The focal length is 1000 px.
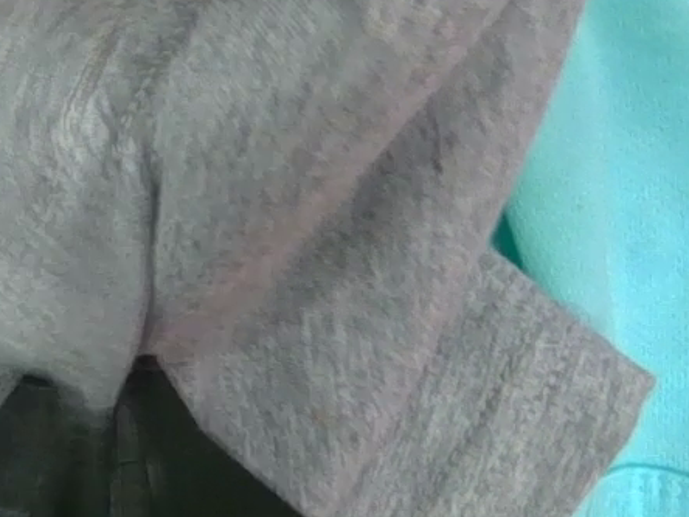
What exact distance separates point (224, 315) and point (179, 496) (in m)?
0.046

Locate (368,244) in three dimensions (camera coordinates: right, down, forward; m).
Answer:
(0.003, -0.002, 0.140)

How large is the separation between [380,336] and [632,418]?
0.050 meters

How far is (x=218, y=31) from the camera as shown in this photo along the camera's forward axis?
0.330ft

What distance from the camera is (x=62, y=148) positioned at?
4.26 inches

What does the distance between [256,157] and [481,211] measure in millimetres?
45

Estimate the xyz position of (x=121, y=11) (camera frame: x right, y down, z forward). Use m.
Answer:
(-0.023, -0.025, 0.101)

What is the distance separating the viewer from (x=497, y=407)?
0.169 metres

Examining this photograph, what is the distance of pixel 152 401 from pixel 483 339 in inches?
2.68

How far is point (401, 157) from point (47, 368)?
53mm

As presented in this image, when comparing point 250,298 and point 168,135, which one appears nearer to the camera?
point 168,135

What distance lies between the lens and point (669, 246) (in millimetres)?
213

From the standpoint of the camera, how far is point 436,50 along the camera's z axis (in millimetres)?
102

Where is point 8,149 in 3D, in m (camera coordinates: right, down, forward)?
(-0.038, -0.012, 0.109)

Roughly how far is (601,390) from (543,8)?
2.79 inches

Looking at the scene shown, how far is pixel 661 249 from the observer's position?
21.2 cm

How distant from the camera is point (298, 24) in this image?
3.90 inches

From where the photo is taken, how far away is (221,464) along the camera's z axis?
0.099 meters

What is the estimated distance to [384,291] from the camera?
145mm
